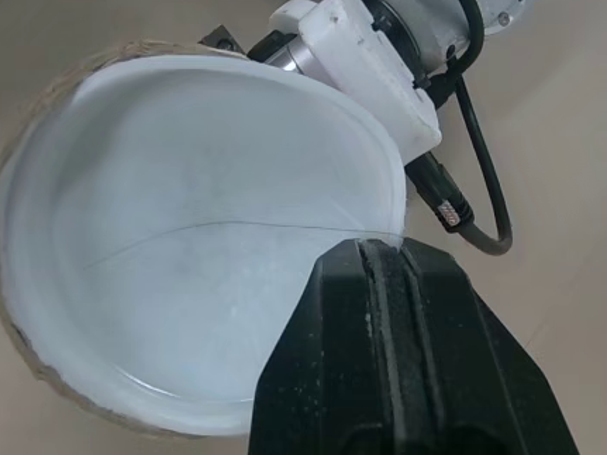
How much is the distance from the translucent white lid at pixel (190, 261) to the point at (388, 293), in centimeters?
It comes to 5.0 cm.
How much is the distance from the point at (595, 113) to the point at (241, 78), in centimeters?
It comes to 27.9 cm.
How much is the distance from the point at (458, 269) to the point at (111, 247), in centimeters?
It comes to 6.2 cm.
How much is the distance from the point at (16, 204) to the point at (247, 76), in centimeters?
It comes to 4.2 cm.
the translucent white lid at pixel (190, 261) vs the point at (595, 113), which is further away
Probably the point at (595, 113).
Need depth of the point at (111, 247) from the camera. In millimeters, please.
The depth is 102 mm.
